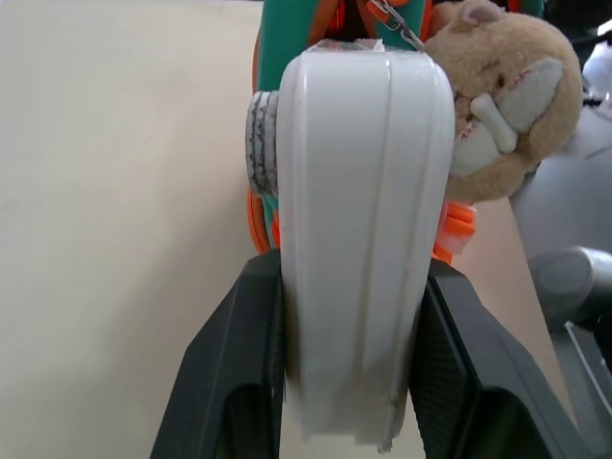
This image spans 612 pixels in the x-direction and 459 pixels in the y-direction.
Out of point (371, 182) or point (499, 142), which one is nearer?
point (371, 182)

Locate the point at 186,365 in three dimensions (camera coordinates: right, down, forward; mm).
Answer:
(-18, 20, 60)

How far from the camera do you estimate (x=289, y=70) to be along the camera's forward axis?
69 millimetres

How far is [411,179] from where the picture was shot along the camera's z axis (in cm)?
6.3

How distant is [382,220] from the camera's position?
2.55 inches

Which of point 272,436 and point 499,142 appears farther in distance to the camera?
point 499,142

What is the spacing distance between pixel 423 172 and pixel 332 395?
1.74 inches

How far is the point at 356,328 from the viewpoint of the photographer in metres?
0.070

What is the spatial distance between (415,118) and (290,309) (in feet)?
0.123

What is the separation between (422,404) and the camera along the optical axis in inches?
2.74

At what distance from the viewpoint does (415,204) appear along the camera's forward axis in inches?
2.52

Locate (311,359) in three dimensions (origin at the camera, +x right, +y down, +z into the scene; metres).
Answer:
(0.001, 0.024, 0.073)

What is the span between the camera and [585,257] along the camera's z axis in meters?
0.425

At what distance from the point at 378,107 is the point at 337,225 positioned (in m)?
0.019

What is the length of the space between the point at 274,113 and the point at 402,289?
0.126 ft

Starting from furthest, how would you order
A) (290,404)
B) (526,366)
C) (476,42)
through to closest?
(476,42)
(290,404)
(526,366)

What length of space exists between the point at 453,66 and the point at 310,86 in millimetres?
109

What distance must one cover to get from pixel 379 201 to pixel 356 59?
0.077 feet

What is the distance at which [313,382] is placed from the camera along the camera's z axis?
76mm

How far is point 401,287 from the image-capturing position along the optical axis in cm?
6.7

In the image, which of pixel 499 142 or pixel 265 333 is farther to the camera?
pixel 499 142

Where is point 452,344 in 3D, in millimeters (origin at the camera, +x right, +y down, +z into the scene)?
(22, 17, 60)

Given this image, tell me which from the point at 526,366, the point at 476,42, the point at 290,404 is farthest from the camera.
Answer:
the point at 476,42
